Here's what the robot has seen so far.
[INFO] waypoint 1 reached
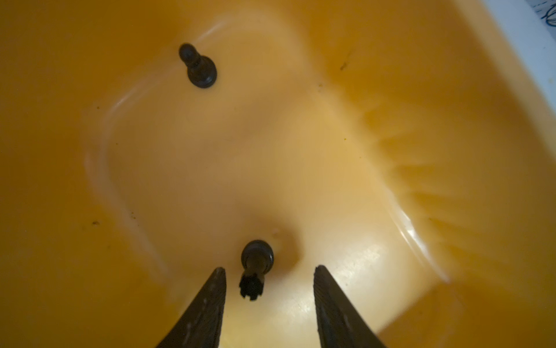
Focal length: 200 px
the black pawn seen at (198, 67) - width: 0.6 inches
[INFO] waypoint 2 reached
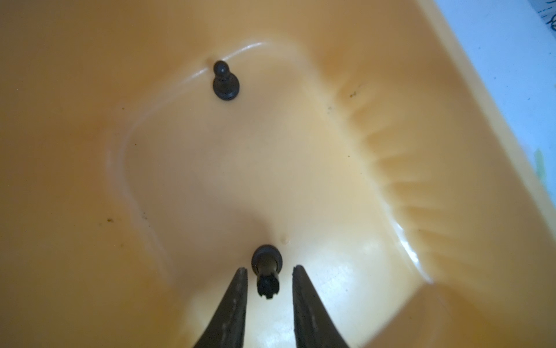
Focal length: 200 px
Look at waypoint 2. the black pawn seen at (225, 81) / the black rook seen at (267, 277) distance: 3.9 inches
